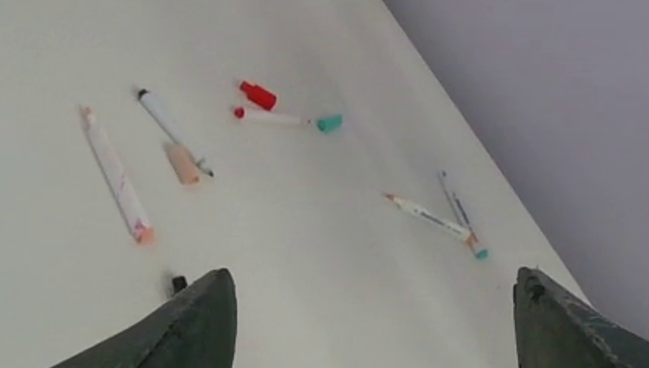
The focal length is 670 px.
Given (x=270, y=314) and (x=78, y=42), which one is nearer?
(x=270, y=314)

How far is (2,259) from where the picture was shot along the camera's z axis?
390 millimetres

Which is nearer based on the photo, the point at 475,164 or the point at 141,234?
the point at 141,234

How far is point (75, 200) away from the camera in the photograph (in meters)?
0.444

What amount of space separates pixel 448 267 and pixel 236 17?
328 millimetres

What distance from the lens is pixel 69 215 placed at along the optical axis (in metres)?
0.433

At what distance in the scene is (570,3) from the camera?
835mm

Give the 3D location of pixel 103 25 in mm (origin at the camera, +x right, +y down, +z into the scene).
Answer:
(-177, -127, 561)

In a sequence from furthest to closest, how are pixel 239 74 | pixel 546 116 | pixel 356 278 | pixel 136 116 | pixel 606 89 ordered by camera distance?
pixel 546 116, pixel 606 89, pixel 239 74, pixel 356 278, pixel 136 116

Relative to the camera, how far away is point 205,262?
1.558 ft

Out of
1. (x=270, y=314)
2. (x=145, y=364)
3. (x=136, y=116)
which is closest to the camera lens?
(x=145, y=364)

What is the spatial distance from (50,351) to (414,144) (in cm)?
47.8

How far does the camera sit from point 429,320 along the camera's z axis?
0.585 meters

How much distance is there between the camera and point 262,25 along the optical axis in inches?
27.99

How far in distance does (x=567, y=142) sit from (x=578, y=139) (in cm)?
1.5

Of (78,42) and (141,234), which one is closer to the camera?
(141,234)

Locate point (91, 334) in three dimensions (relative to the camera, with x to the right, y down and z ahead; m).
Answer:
(-0.133, 0.087, 0.393)

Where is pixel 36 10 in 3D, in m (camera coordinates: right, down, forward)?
(-0.215, -0.131, 0.528)

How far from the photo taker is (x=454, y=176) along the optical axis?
77.2cm

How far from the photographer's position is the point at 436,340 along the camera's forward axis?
1.880 feet

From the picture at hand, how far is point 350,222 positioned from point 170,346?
1.637 feet

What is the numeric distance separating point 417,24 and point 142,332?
3.039ft

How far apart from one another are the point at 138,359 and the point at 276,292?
0.404 meters
